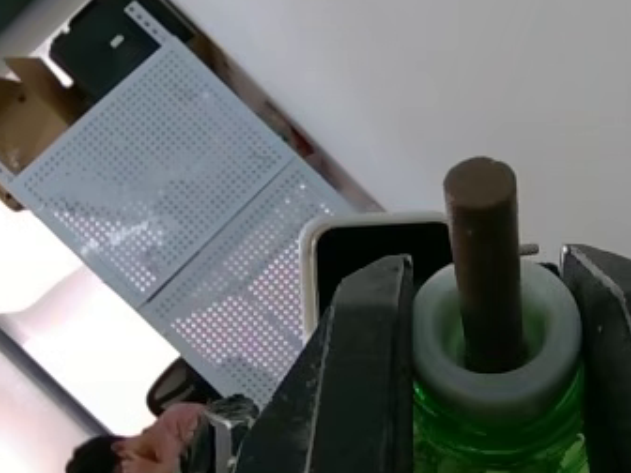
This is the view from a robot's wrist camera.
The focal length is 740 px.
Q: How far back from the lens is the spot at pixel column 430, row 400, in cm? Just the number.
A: 8.4
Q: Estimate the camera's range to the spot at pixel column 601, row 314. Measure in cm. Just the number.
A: 7.9
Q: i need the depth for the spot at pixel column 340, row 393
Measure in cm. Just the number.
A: 6.9
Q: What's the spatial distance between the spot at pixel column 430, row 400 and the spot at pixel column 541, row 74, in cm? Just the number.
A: 40.1
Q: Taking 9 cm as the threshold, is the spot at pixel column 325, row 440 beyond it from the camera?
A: no
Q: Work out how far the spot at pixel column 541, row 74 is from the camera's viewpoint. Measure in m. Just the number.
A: 0.444
